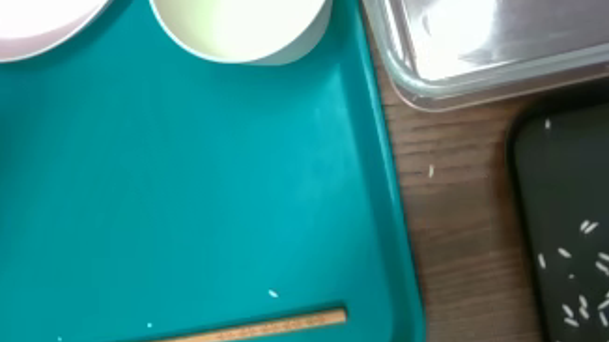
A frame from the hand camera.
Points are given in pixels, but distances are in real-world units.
Straight-line distance, pixel (x=454, y=210) to pixel (x=583, y=124)?
7.1 cm

Camera-to-pixel (x=333, y=133) range?
32.1 cm

Need depth of pixel (x=15, y=271) from the camera.
35.7 cm

